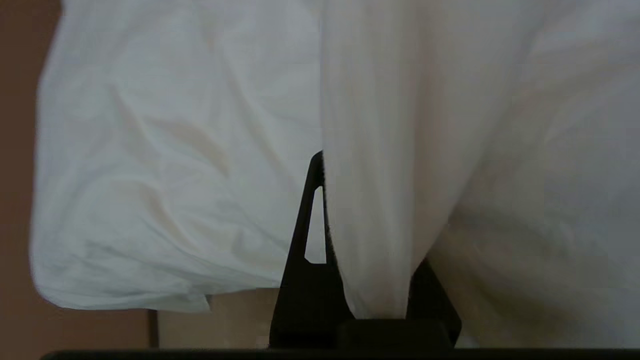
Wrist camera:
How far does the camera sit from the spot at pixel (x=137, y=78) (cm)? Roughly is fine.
~47 cm
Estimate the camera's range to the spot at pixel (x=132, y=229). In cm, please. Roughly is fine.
~48 cm
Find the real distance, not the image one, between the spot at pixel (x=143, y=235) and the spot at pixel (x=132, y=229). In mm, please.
~29 mm
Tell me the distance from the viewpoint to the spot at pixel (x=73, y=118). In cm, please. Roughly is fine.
~54 cm
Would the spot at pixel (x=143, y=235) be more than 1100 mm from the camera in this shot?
No
